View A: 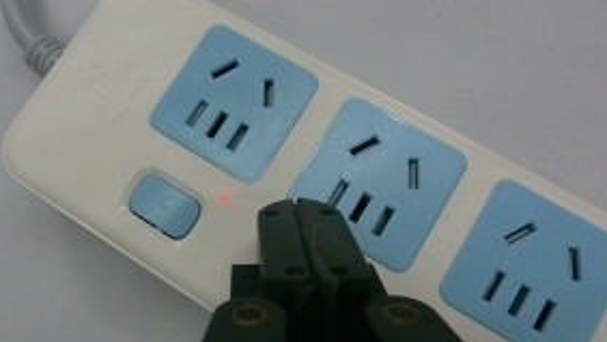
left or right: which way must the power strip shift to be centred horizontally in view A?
right
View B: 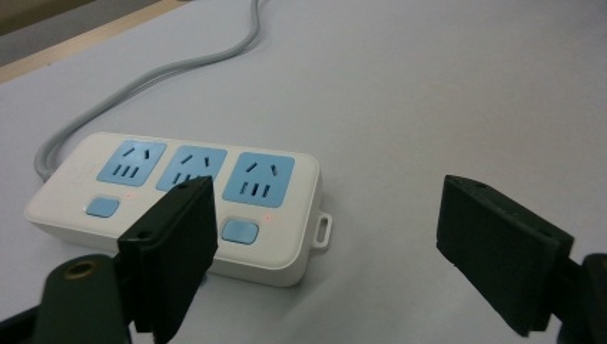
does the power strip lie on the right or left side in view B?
left
